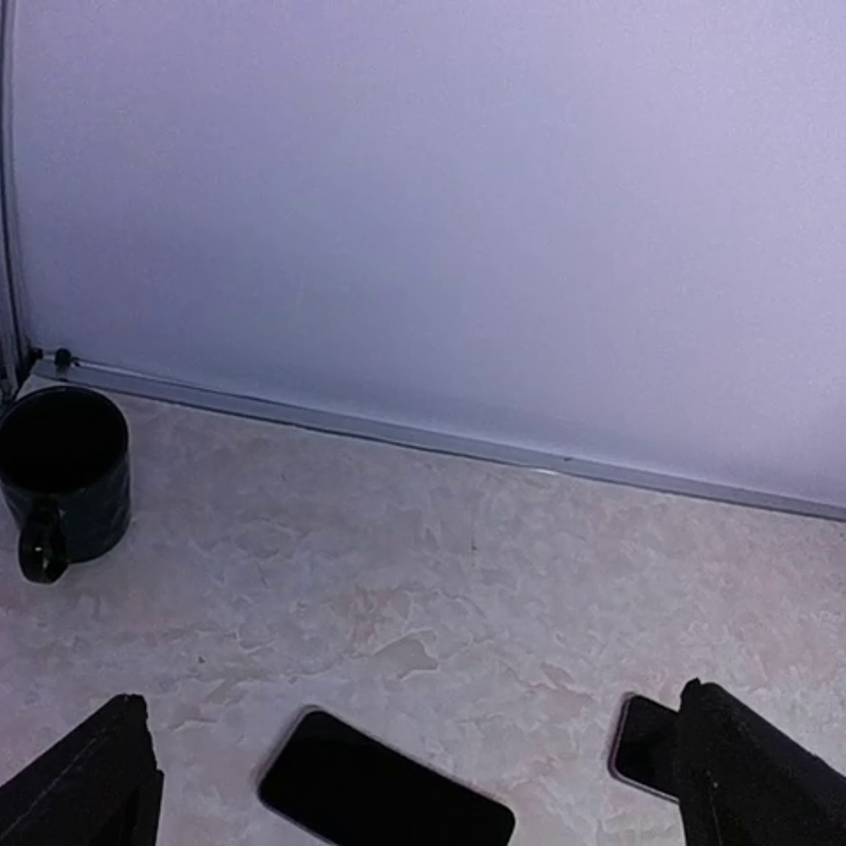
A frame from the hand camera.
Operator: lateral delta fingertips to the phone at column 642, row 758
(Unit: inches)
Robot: Right 6.5 inches.
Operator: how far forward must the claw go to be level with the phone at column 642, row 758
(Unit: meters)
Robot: 0.171 meters.
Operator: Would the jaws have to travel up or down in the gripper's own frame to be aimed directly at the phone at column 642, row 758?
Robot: Down.
